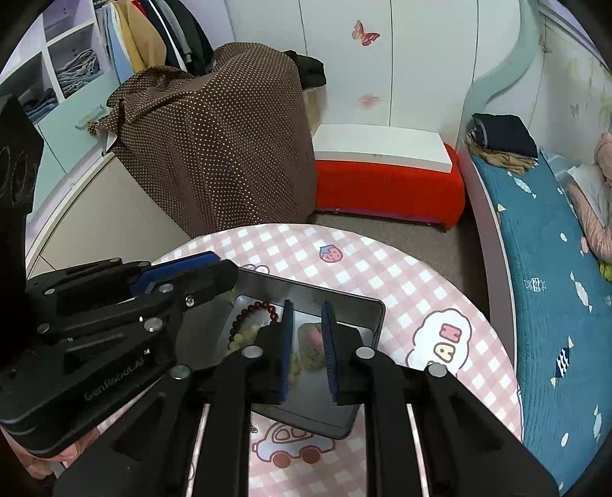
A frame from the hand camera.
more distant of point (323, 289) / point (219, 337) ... Point (219, 337).
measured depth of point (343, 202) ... 108.8 cm.
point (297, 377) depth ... 18.4 cm.
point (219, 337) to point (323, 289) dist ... 12.5 cm.
